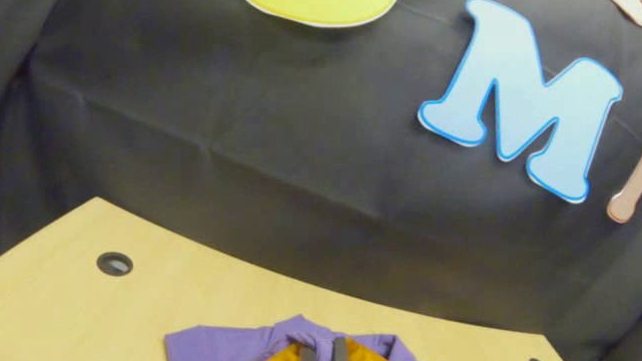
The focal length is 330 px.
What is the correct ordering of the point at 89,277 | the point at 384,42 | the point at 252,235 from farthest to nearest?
the point at 252,235, the point at 384,42, the point at 89,277

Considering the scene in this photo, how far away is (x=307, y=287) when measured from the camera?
1.853ft

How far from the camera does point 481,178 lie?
0.495m

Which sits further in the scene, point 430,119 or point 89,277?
point 430,119

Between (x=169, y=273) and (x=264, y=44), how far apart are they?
0.442m

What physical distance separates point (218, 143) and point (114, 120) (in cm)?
23.5

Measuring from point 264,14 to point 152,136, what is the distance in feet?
1.020

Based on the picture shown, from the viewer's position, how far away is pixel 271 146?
51.4 centimetres

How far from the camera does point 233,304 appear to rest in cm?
44.6

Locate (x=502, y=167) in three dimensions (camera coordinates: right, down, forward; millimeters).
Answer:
(311, -30, 484)

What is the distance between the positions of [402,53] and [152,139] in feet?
1.520

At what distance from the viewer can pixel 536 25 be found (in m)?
0.408

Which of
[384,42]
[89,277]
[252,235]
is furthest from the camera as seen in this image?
[252,235]

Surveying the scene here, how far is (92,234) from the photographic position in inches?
17.41

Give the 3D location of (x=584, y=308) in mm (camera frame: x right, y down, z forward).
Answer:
(668, 356, 535)

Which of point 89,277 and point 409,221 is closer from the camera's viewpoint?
point 89,277

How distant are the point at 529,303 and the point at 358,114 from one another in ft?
1.972

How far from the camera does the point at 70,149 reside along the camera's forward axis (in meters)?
0.542

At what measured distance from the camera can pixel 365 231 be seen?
1.799 ft

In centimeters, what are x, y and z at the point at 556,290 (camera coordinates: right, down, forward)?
(53.9, 27.7, 54.1)

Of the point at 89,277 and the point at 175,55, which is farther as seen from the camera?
the point at 175,55

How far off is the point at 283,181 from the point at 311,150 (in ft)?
0.254

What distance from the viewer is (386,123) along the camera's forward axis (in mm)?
494
